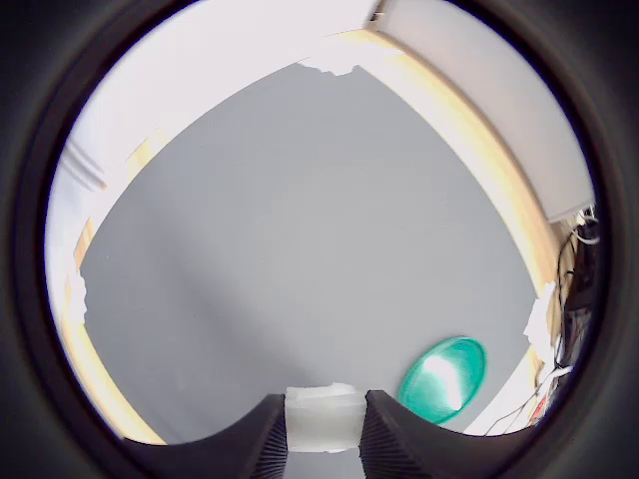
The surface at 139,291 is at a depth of 6 inches.
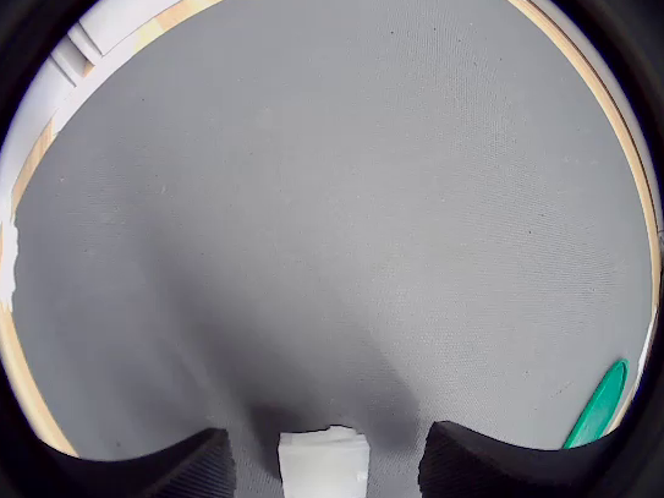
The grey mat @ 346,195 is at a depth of 4 inches.
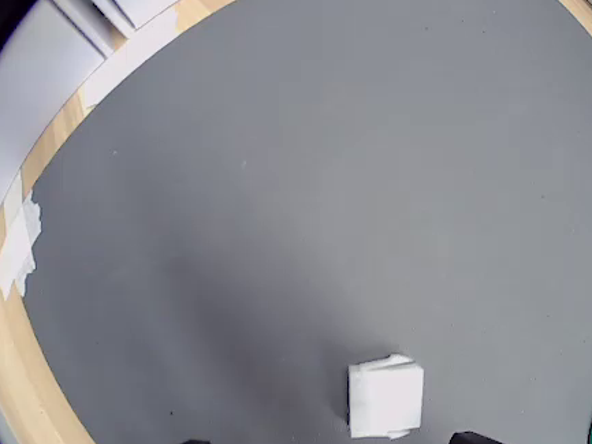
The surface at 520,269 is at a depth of 5 inches.
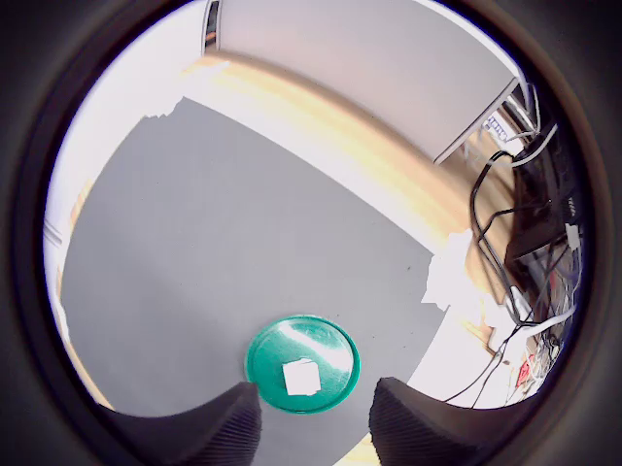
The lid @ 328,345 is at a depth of 8 inches.
